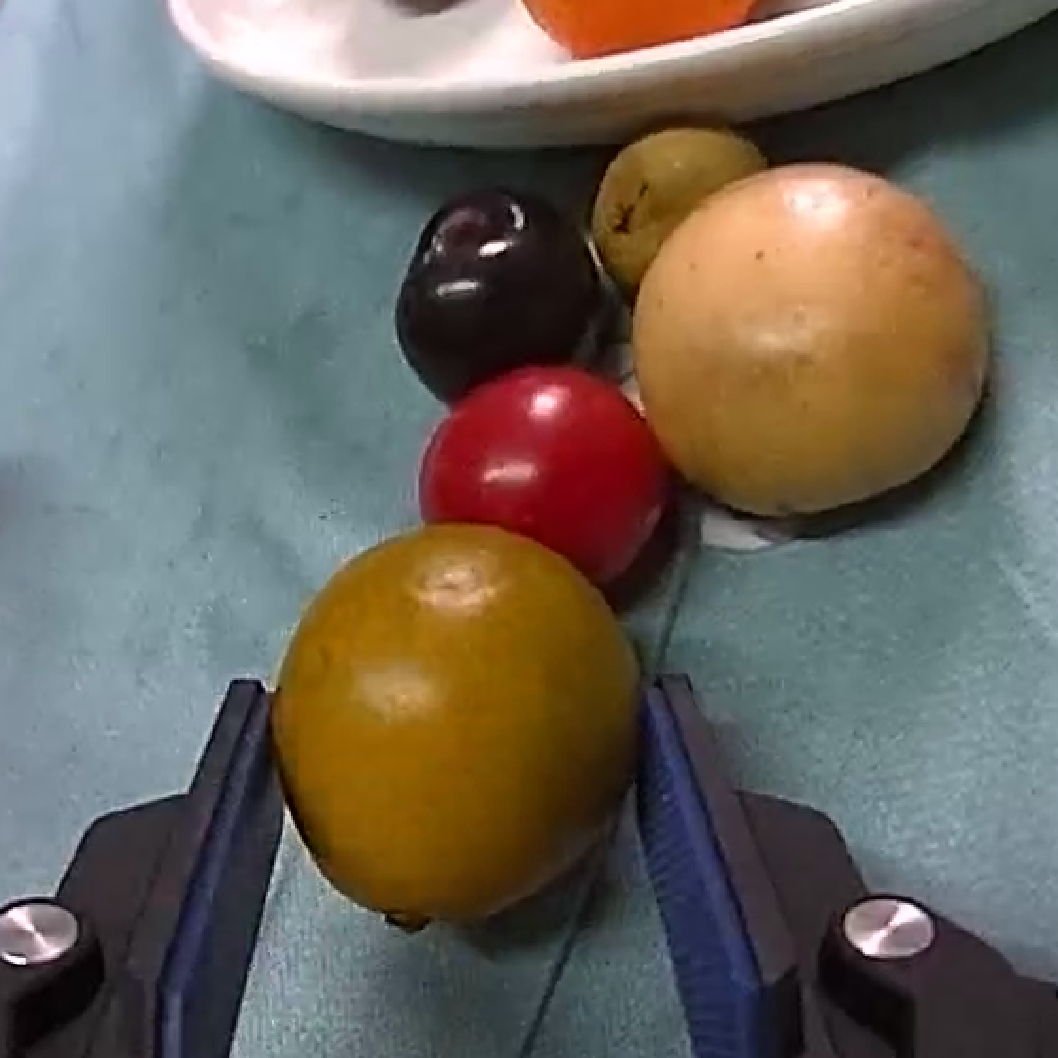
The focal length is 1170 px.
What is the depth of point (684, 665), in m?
0.14
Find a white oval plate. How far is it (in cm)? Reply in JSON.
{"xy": [673, 93], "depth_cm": 16.0}
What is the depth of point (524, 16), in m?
0.23
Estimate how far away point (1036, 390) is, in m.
0.14
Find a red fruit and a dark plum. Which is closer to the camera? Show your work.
Red fruit: at (545, 471), depth ~ 13.7 cm
Dark plum: at (497, 297), depth ~ 15.9 cm
Compare the depths: 13.7 < 15.9
Closer: red fruit
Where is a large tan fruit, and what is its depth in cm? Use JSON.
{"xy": [809, 339], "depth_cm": 12.7}
